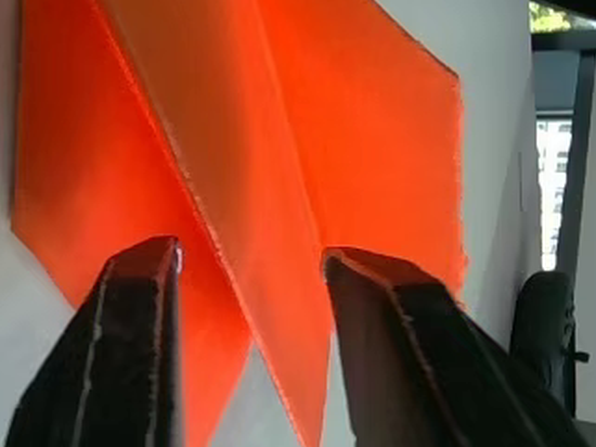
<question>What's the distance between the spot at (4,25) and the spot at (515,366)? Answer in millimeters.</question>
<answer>79 mm</answer>
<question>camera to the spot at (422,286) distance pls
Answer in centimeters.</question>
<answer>8.3 cm</answer>
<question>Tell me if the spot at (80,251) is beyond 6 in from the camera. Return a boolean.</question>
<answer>false</answer>
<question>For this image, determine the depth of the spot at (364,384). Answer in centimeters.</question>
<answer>9.0 cm</answer>
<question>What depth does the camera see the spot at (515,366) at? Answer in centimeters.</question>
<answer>7.4 cm</answer>
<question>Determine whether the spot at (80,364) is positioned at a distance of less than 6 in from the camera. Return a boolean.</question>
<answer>true</answer>
